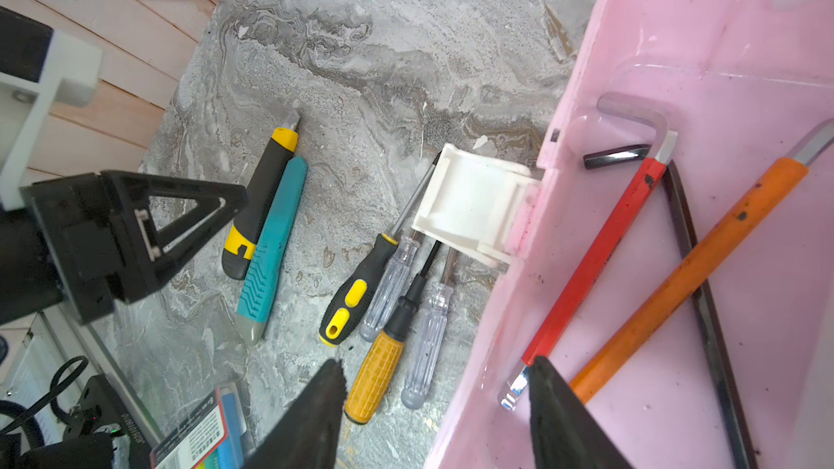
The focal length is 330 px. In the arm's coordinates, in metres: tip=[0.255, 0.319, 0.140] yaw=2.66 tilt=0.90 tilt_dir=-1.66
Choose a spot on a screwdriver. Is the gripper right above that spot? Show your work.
Screwdriver: at (382, 359)
Going straight down, the gripper lands at: (481, 355)
Error right in the picture ≈ -0.084 m
Error up in the picture ≈ -0.010 m
Picture right, in the arm's axes = (cos(yaw), sin(yaw)) = (cos(2.66), sin(2.66)) = (-0.886, 0.463)
Picture up, in the arm's axes = (-sin(yaw), cos(yaw)) = (-0.463, -0.886)
Move = error right × picture right + error up × picture up = -0.084 × (-0.886, 0.463) + (-0.010) × (-0.463, -0.886) = (0.079, -0.030) m
Target = tip + move = (0.255, 0.319) + (0.079, -0.030) = (0.334, 0.289) m
Distance to move = √(0.079² + (-0.030)²) = 0.085 m
Lined up (within 0.02 m)? 0.085 ≥ 0.02, so no
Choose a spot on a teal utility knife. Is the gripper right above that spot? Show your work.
Teal utility knife: at (259, 291)
Going straight down, the gripper lands at: (481, 355)
Error right in the picture ≈ -0.213 m
Error up in the picture ≈ 0.034 m
Picture right, in the arm's axes = (cos(yaw), sin(yaw)) = (cos(2.66), sin(2.66)) = (-0.886, 0.463)
Picture up, in the arm's axes = (-sin(yaw), cos(yaw)) = (-0.463, -0.886)
Move = error right × picture right + error up × picture up = -0.213 × (-0.886, 0.463) + 0.034 × (-0.463, -0.886) = (0.173, -0.129) m
Target = tip + move = (0.255, 0.319) + (0.173, -0.129) = (0.428, 0.190) m
Distance to move = √(0.173² + (-0.129)²) = 0.216 m
Lined up (within 0.02 m)? 0.216 ≥ 0.02, so no
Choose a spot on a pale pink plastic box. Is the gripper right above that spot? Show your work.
Pale pink plastic box: at (756, 42)
Going straight down, the gripper lands at: (481, 355)
Error right in the picture ≈ 0.140 m
Error up in the picture ≈ 0.135 m
Picture right, in the arm's axes = (cos(yaw), sin(yaw)) = (cos(2.66), sin(2.66)) = (-0.886, 0.463)
Picture up, in the arm's axes = (-sin(yaw), cos(yaw)) = (-0.463, -0.886)
Move = error right × picture right + error up × picture up = 0.140 × (-0.886, 0.463) + 0.135 × (-0.463, -0.886) = (-0.187, -0.055) m
Target = tip + move = (0.255, 0.319) + (-0.187, -0.055) = (0.068, 0.264) m
Distance to move = √((-0.187)² + (-0.055)²) = 0.195 m
Lined up (within 0.02 m)? 0.195 ≥ 0.02, so no
